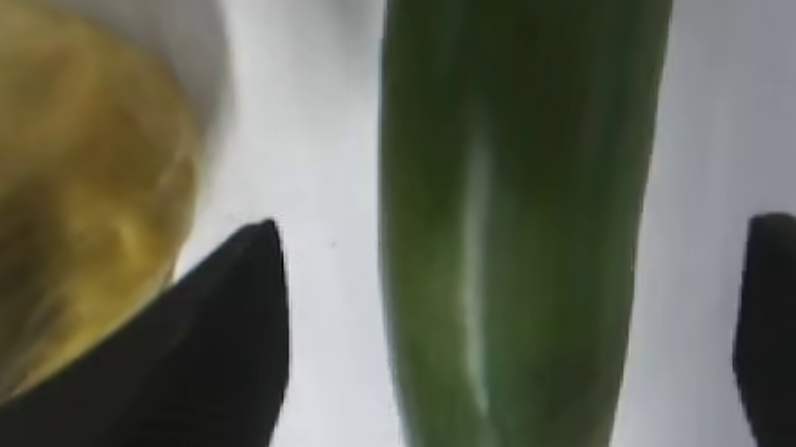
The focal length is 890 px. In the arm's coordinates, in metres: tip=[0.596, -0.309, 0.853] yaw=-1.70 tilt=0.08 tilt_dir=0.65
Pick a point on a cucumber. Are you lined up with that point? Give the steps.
Cucumber: pixel (518, 144)
Spot straight below the gripper: (515, 222)
Gap right in the picture: about 0.000 m
Gap up in the picture: about 0.012 m
Picture right, in the arm's axes = (cos(yaw), sin(yaw)) = (cos(-1.70), sin(-1.70)) = (-0.129, -0.992)
Picture up, in the arm's axes = (-sin(yaw), cos(yaw)) = (0.992, -0.129)
Move = gap right * picture right + gap up * picture up = 0.000 * (-0.129, -0.992) + 0.012 * (0.992, -0.129) = (0.012, -0.002) m
Goal = tip + move = (0.596, -0.309) + (0.012, -0.002) = (0.608, -0.311) m
Length of the move = sqrt(0.012^2 + (-0.002)^2) = 0.012 m
Lined up (within 0.02 m)? 0.012 < 0.02, so yes
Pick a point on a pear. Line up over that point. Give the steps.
Pear: pixel (42, 180)
Spot straight below the gripper: (515, 222)
Gap right in the picture: about -0.065 m
Gap up in the picture: about 0.011 m
Picture right, in the arm's axes = (cos(yaw), sin(yaw)) = (cos(-1.70), sin(-1.70)) = (-0.129, -0.992)
Picture up, in the arm's axes = (-sin(yaw), cos(yaw)) = (0.992, -0.129)
Move = gap right * picture right + gap up * picture up = -0.065 * (-0.129, -0.992) + 0.011 * (0.992, -0.129) = (0.019, 0.063) m
Goal = tip + move = (0.596, -0.309) + (0.019, 0.063) = (0.615, -0.246) m
Length of the move = sqrt(0.019^2 + 0.063^2) = 0.066 m
Lined up already (within 0.02 m)? 0.066 >= 0.02, so no
